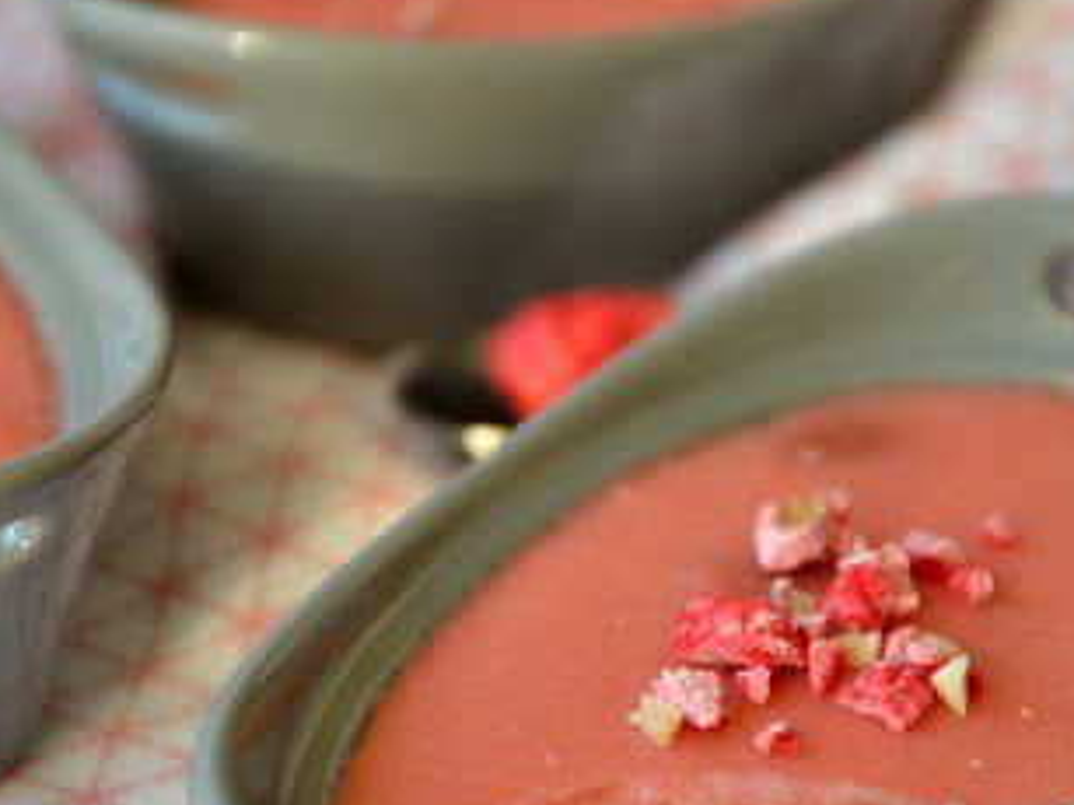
Query: How far into the scene is the pink semolina dessert at column 799, row 687, counting from the camera?
Result: Roughly 48.0 centimetres.
Query: What's the physical length of the red raspberry at column 564, row 341?
Result: Roughly 2.3 centimetres.
Query: The red raspberry at column 564, row 341 — depth?
Result: Roughly 56.4 centimetres.
